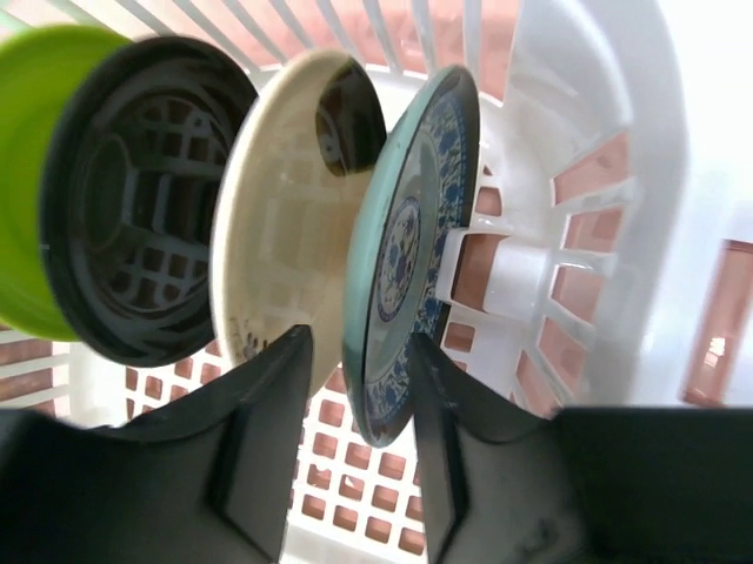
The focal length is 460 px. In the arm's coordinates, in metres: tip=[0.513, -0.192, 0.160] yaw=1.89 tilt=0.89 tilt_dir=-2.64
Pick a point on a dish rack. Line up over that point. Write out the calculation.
Dish rack: at (613, 217)
Going straight down, the gripper lands at: (357, 337)
Gap right in the picture ≈ 0.078 m
Gap up in the picture ≈ 0.038 m
Picture right, in the arm's axes = (cos(yaw), sin(yaw)) = (cos(1.89), sin(1.89)) = (-0.314, 0.949)
Picture up, in the arm's axes = (-sin(yaw), cos(yaw)) = (-0.949, -0.314)
Move = gap right × picture right + gap up × picture up = 0.078 × (-0.314, 0.949) + 0.038 × (-0.949, -0.314) = (-0.061, 0.062) m
Goal = tip + move = (0.513, -0.192) + (-0.061, 0.062) = (0.452, -0.130) m
Length of the move = √((-0.061)² + 0.062²) = 0.087 m
Lined up before the move (within 0.02 m)? 0.087 ≥ 0.02, so no
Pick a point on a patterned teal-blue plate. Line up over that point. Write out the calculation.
Patterned teal-blue plate: at (419, 194)
Going straight down, the gripper lands at: (357, 337)
Gap right in the picture ≈ 0.014 m
Gap up in the picture ≈ 0.053 m
Picture right, in the arm's axes = (cos(yaw), sin(yaw)) = (cos(1.89), sin(1.89)) = (-0.314, 0.949)
Picture up, in the arm's axes = (-sin(yaw), cos(yaw)) = (-0.949, -0.314)
Move = gap right × picture right + gap up × picture up = 0.014 × (-0.314, 0.949) + 0.053 × (-0.949, -0.314) = (-0.055, -0.003) m
Goal = tip + move = (0.513, -0.192) + (-0.055, -0.003) = (0.458, -0.195) m
Length of the move = √((-0.055)² + (-0.003)²) = 0.055 m
Lined up before the move (within 0.02 m)? 0.055 ≥ 0.02, so no
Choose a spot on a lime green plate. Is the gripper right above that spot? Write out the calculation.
Lime green plate: at (45, 61)
Going straight down, the gripper lands at: (357, 337)
Gap right in the picture ≈ -0.140 m
Gap up in the picture ≈ 0.109 m
Picture right, in the arm's axes = (cos(yaw), sin(yaw)) = (cos(1.89), sin(1.89)) = (-0.314, 0.949)
Picture up, in the arm's axes = (-sin(yaw), cos(yaw)) = (-0.949, -0.314)
Move = gap right × picture right + gap up × picture up = -0.140 × (-0.314, 0.949) + 0.109 × (-0.949, -0.314) = (-0.059, -0.167) m
Goal = tip + move = (0.513, -0.192) + (-0.059, -0.167) = (0.454, -0.359) m
Length of the move = √((-0.059)² + (-0.167)²) = 0.177 m
Lined up (within 0.02 m)? 0.177 ≥ 0.02, so no
